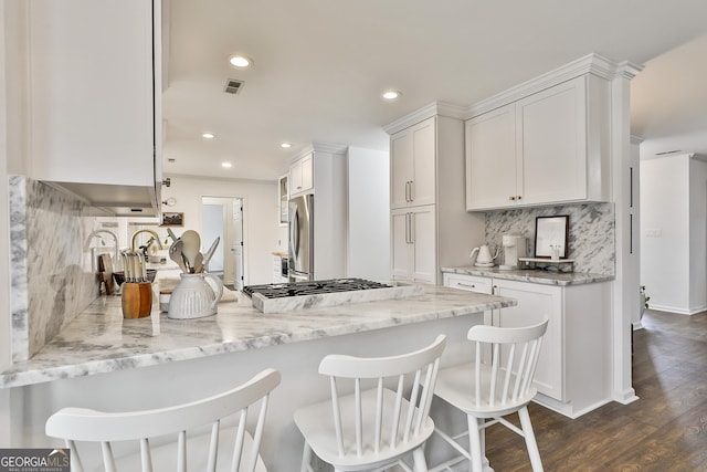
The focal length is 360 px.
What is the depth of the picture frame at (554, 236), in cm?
285.4
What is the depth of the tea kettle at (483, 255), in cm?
317.8
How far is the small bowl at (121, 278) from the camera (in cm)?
192.2
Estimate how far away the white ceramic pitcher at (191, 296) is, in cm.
125.4
